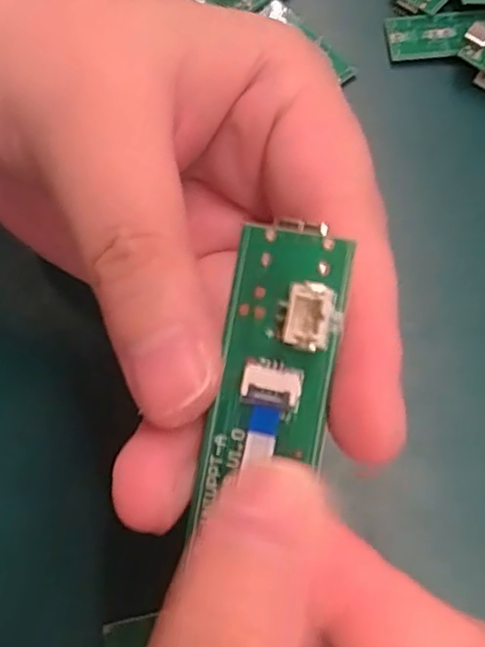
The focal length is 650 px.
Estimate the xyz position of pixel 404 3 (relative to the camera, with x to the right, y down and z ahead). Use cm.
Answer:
(5.3, -10.5, 21.1)

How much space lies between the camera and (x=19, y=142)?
11.1 cm

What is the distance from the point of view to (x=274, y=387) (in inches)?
3.76

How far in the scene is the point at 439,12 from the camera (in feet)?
0.686

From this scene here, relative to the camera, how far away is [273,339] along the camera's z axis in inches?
3.82

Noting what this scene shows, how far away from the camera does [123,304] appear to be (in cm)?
9.7

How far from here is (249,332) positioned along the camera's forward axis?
0.322 feet

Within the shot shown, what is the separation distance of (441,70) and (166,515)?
0.171 metres

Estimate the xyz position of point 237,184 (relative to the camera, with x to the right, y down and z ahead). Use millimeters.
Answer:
(-1, -27, 124)

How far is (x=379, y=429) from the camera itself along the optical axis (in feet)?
0.298

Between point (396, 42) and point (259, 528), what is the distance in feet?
0.577

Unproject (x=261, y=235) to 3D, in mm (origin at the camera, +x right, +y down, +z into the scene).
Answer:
(3, -13, 97)

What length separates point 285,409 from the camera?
9.6 cm

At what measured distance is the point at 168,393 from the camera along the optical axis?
92mm
